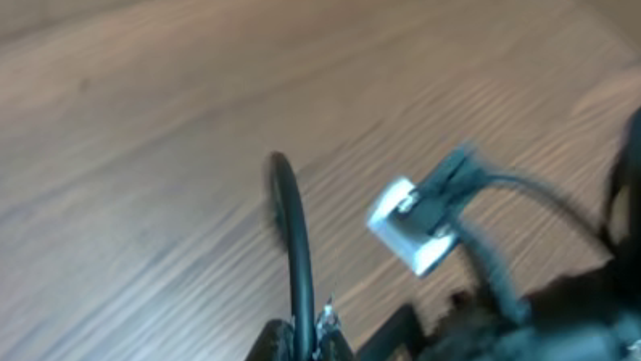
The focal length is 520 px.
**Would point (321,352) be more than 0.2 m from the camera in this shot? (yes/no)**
No

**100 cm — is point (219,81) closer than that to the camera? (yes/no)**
Yes

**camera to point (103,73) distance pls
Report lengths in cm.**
49.2 cm

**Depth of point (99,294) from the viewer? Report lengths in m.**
0.395 m

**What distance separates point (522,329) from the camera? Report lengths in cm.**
19.7 cm

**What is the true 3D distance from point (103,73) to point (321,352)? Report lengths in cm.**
48.0 cm

